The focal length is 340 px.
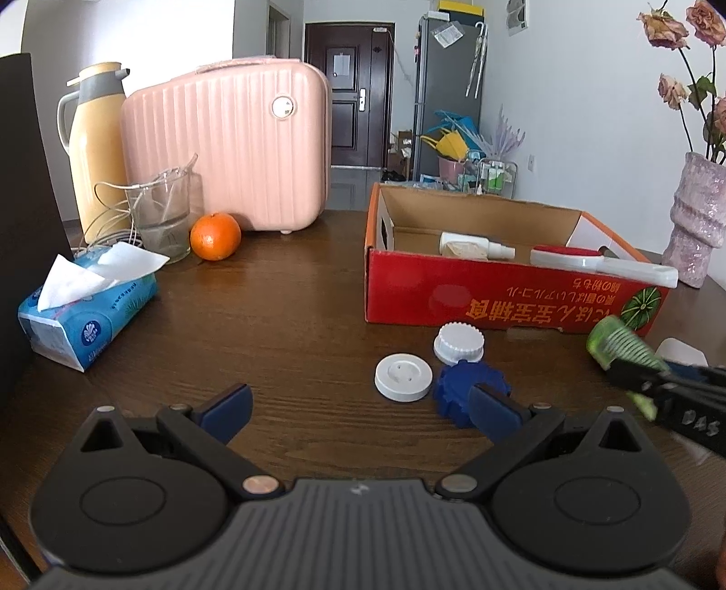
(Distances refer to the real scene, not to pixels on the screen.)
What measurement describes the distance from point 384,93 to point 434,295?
14.789 ft

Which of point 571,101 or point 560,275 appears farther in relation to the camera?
point 571,101

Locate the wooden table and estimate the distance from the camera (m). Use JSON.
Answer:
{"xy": [290, 317], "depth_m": 0.299}

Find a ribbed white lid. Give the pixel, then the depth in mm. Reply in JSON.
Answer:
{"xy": [458, 342], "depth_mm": 252}

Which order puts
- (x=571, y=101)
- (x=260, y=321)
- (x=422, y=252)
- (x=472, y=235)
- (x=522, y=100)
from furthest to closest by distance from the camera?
(x=522, y=100)
(x=571, y=101)
(x=472, y=235)
(x=422, y=252)
(x=260, y=321)

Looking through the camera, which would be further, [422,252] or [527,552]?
[422,252]

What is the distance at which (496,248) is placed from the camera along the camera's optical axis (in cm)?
39.5

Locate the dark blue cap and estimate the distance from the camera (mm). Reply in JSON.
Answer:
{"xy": [453, 386], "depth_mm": 214}

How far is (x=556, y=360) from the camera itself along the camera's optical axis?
0.842 feet

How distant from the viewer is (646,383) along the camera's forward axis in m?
0.141

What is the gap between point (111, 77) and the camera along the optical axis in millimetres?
342

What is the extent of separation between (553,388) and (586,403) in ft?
0.103

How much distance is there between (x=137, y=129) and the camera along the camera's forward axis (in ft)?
1.141

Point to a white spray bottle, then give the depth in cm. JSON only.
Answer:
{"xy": [477, 245], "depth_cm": 36.7}

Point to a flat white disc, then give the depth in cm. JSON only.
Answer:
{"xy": [402, 376], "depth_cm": 23.0}

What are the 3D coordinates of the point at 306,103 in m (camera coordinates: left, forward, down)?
(0.065, 0.349, -0.236)

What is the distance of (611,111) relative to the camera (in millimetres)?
829

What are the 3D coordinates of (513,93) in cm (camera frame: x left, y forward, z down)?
(-98.4, 171.9, -134.7)

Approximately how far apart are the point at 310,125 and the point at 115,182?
0.327 metres

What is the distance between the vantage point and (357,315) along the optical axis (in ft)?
1.002

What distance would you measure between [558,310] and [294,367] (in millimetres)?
233

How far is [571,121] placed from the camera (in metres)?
1.120
